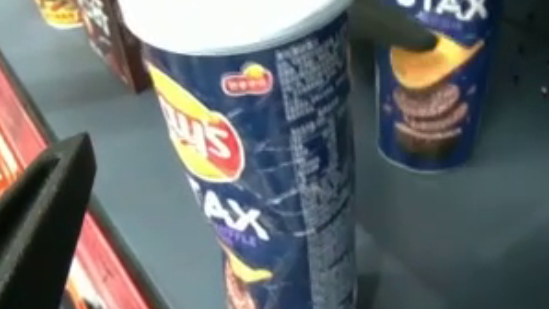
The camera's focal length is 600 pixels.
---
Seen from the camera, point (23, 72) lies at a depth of 548 millimetres.
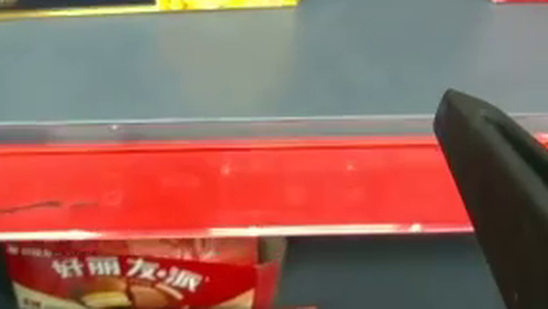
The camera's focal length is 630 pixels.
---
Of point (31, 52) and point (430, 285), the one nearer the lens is point (31, 52).
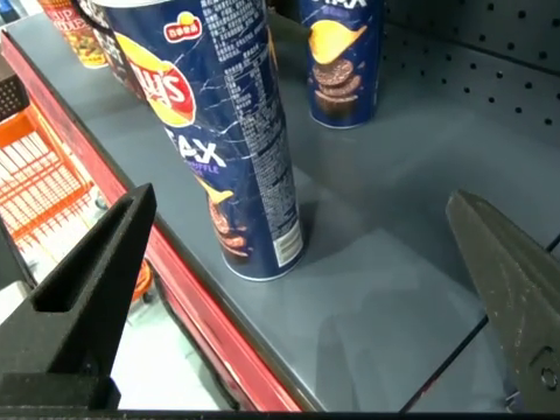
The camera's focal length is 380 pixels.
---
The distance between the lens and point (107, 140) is 430 millimetres.
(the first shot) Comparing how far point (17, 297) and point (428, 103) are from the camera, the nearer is point (17, 297).
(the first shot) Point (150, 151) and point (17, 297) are 368 millimetres apart.
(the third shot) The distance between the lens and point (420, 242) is 289 millimetres.
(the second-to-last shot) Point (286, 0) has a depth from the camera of 313 millimetres.
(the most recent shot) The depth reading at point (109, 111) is 466 millimetres.
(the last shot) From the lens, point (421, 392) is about 224 millimetres away.
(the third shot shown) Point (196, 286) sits 294 millimetres from the camera.
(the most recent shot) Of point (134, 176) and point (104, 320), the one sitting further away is point (134, 176).
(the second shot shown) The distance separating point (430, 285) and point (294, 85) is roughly 485 millimetres.
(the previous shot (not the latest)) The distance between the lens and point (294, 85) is 271 millimetres.
